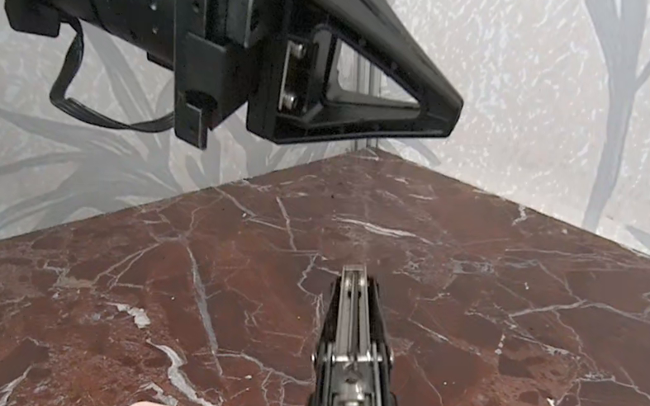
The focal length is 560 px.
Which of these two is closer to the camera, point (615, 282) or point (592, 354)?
point (592, 354)

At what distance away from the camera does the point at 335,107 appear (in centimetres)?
26.0

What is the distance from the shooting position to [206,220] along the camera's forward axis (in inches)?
25.66

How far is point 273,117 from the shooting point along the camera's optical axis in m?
0.248

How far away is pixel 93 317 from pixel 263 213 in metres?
0.247

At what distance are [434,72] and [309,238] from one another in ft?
1.290

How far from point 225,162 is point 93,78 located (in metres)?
0.195

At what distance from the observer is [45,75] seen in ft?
2.175

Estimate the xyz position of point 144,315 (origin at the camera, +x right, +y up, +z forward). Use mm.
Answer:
(-154, -93, 475)

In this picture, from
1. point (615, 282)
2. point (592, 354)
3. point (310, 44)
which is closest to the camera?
point (310, 44)

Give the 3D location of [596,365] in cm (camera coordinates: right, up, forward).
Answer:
(21.3, -11.9, 41.6)

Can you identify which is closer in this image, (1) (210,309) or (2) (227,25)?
(2) (227,25)

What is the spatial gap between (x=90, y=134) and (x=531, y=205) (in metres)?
0.555

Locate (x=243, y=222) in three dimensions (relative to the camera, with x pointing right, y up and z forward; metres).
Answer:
(-0.093, -0.025, 0.647)

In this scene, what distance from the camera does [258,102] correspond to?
251mm

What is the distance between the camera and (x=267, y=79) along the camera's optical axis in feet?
0.801

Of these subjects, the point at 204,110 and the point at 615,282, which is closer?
the point at 204,110

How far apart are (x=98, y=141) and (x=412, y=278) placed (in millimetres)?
420

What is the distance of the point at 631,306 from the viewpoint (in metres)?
0.492

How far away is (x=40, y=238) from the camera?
607mm

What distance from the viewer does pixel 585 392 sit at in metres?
0.387

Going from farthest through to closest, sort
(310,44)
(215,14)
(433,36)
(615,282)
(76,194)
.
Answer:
(433,36)
(76,194)
(615,282)
(310,44)
(215,14)

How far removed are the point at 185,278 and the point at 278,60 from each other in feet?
1.112
